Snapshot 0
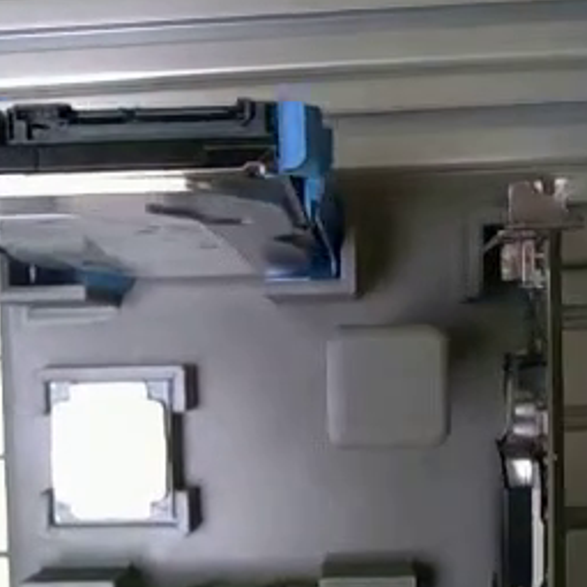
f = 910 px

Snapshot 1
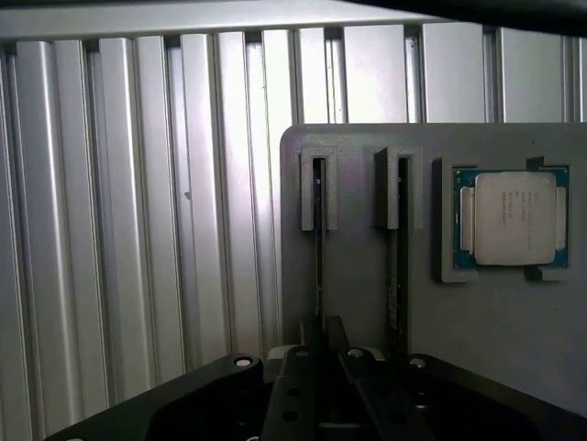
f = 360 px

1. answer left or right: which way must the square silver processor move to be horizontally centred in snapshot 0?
right
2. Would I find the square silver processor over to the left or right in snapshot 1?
right
